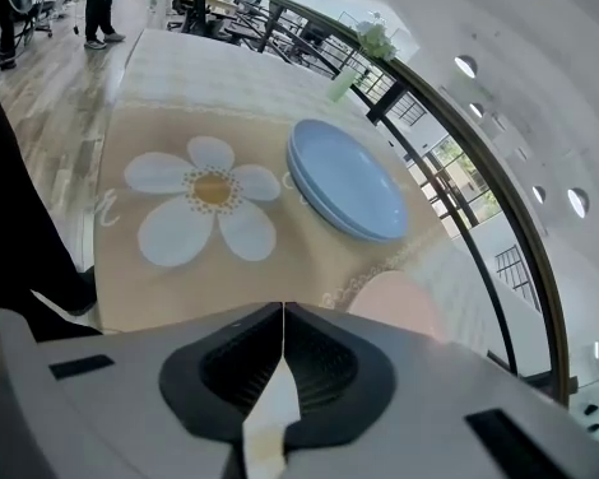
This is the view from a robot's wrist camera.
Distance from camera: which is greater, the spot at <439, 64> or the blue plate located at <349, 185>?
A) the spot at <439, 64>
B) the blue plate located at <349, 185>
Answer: A
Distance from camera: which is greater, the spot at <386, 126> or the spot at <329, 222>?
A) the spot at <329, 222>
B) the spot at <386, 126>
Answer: B
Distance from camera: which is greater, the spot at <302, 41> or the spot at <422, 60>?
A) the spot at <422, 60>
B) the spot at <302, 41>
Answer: A
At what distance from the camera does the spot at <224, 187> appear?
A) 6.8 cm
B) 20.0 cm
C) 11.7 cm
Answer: B
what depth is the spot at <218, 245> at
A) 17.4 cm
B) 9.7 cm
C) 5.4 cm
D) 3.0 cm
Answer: A
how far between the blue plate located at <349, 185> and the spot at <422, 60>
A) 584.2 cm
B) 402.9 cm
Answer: A
